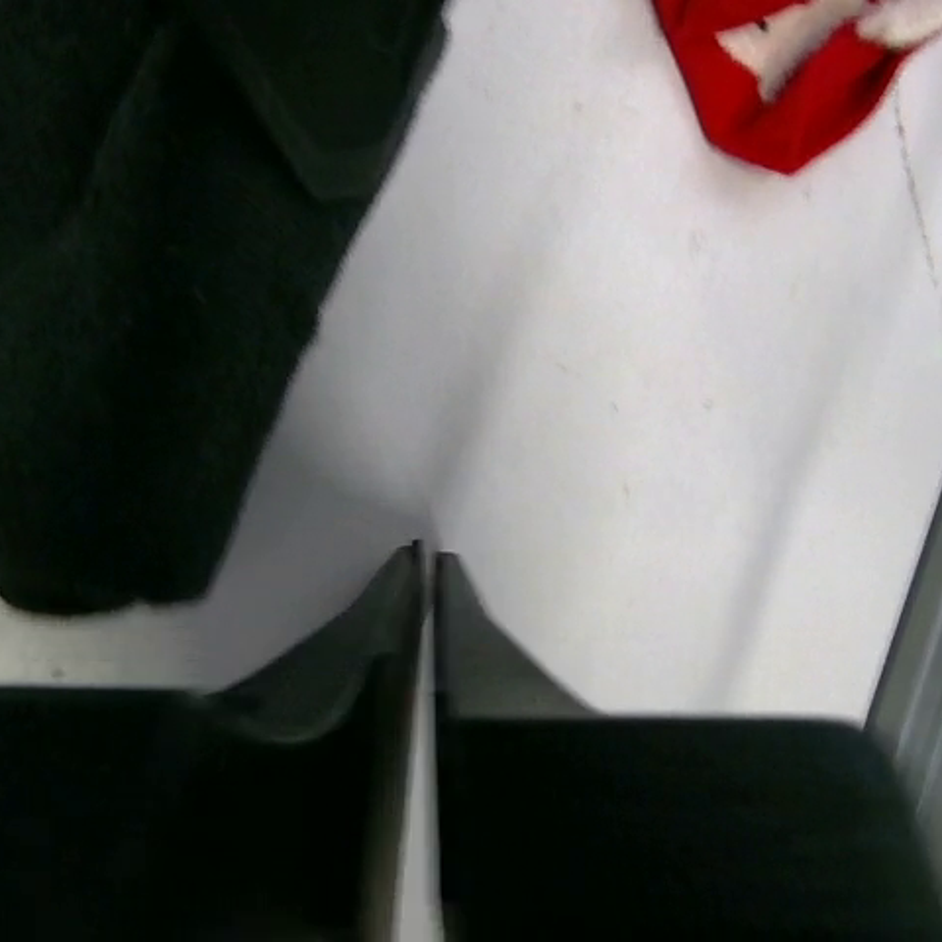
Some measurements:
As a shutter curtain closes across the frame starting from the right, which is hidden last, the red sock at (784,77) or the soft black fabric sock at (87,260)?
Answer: The soft black fabric sock
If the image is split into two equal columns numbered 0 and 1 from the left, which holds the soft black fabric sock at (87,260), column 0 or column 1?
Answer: Column 0
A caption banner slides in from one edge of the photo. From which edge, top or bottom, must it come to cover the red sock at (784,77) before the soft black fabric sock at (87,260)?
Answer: Top
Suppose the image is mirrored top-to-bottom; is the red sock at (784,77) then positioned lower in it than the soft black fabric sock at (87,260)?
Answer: Yes
